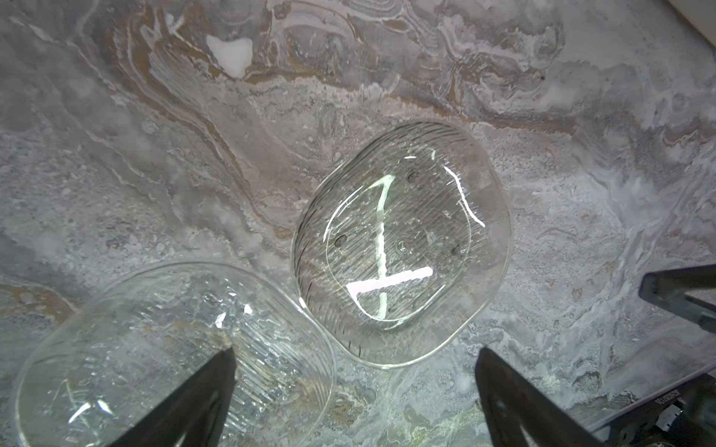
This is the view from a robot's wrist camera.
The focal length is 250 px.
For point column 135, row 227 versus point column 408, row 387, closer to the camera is point column 135, row 227.
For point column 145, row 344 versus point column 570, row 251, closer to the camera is point column 145, row 344.
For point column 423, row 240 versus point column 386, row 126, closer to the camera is point column 386, row 126.
